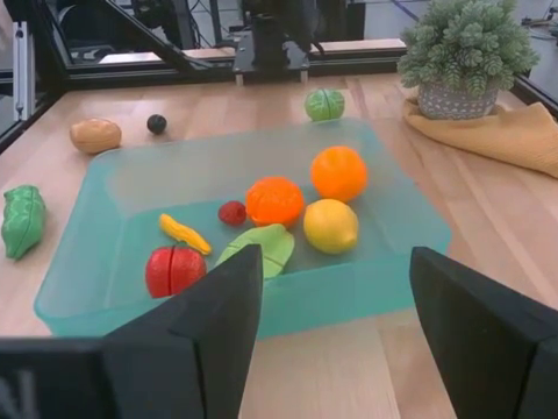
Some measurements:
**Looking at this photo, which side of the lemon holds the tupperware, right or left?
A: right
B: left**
B

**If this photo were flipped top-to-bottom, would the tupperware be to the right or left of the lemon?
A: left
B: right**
A

